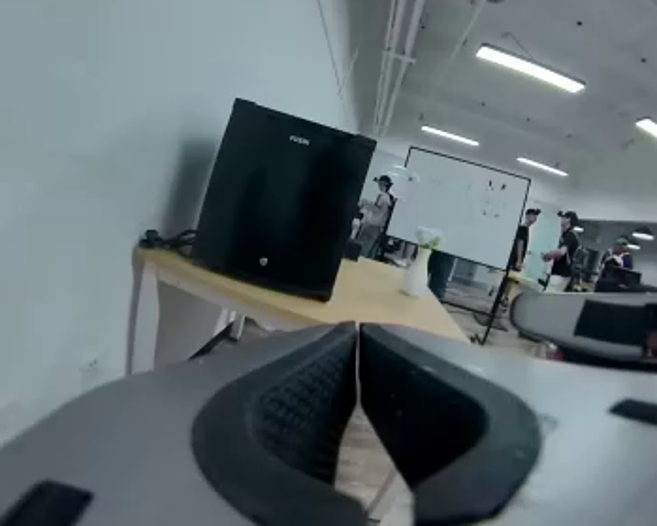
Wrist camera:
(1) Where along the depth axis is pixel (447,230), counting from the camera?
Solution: 263.4 centimeters.
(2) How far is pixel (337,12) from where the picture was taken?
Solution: 164.1 centimeters.
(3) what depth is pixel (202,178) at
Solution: 101.9 centimeters.
